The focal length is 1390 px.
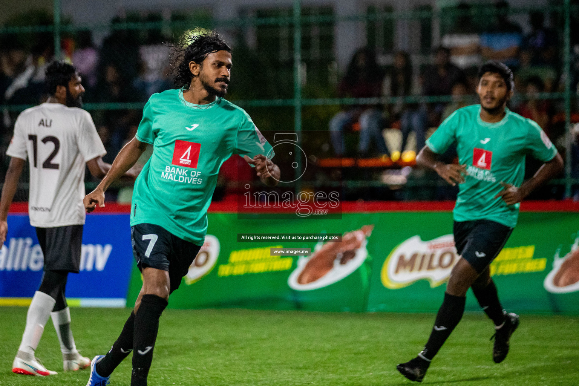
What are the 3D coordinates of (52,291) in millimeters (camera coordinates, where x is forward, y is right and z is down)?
(10594, -1812, 750)

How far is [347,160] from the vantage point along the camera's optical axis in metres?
19.5

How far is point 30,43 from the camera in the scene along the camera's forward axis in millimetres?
21219

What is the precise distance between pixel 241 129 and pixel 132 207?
818mm

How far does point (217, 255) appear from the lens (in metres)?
16.4

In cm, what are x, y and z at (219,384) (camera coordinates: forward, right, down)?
(962, -48, 133)

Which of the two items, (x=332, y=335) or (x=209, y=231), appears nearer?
(x=332, y=335)

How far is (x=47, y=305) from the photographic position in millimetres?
10508

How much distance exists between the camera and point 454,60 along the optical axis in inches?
862

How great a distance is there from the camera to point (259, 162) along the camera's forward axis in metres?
8.25

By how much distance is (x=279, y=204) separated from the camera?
16.9 m

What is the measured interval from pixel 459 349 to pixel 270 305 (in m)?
4.48

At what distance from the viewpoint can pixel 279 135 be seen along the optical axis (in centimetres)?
2008

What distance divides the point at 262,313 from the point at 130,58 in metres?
6.96

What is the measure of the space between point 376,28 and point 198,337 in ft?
60.0

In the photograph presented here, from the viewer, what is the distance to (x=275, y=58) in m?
28.4

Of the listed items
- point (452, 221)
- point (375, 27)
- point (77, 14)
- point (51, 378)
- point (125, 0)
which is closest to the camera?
point (51, 378)

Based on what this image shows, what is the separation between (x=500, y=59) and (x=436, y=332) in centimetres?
1191

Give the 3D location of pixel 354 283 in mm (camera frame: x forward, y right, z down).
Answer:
(15937, 747, 1042)

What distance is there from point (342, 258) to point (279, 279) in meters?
0.80

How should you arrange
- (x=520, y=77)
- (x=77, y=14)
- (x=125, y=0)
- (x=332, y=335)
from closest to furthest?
(x=332, y=335) → (x=520, y=77) → (x=77, y=14) → (x=125, y=0)

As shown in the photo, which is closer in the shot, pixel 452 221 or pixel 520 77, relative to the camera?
pixel 452 221

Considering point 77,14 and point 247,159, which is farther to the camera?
point 77,14
